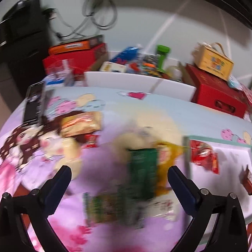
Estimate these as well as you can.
Is the tan packet at (x=80, y=124) small enough across to fit a 2 cm opening? Answer yes or no.
No
Tell me the distance from the viewpoint to the green packet at (x=142, y=170).
I'd estimate 15.7 cm.
